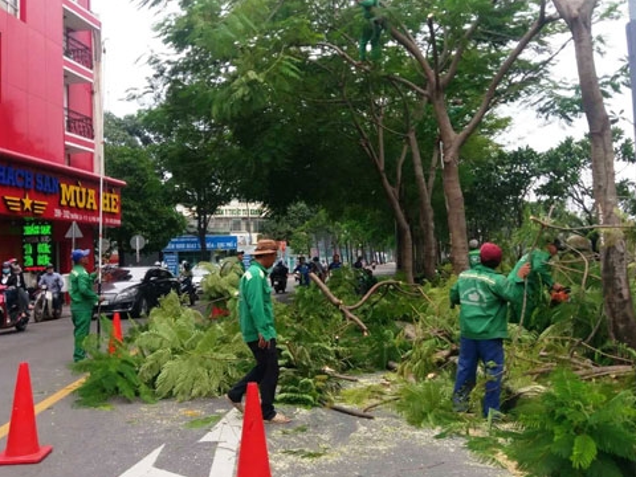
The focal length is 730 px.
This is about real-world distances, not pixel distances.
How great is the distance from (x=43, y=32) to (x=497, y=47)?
1715cm

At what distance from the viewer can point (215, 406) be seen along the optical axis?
7.84 meters

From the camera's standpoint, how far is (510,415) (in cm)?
665

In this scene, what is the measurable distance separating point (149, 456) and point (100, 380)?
8.18 feet

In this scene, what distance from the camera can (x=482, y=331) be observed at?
6.68m

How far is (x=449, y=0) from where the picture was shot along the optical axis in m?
11.7

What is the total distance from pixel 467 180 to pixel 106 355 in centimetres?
1984

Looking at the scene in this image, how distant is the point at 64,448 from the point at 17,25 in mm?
20990

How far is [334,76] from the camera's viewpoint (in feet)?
53.1

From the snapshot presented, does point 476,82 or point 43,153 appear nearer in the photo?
point 476,82

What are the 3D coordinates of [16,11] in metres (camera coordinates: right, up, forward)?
(-9.97, 7.52, 24.18)

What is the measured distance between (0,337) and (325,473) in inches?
478

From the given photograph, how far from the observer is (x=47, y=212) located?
957 inches

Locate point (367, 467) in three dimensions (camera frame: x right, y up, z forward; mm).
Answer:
(377, -1732, 5575)

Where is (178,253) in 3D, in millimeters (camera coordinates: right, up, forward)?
(-12371, -1345, 64918)

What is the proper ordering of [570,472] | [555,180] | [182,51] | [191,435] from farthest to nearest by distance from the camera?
1. [555,180]
2. [182,51]
3. [191,435]
4. [570,472]

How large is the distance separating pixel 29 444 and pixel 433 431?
11.2 feet

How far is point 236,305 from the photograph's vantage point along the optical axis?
11023 millimetres

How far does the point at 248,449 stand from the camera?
4677mm

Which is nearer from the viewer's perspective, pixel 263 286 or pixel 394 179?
pixel 263 286

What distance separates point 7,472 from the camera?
5.45 m

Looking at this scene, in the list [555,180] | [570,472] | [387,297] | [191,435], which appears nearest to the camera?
[570,472]

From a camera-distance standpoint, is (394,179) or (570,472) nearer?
(570,472)
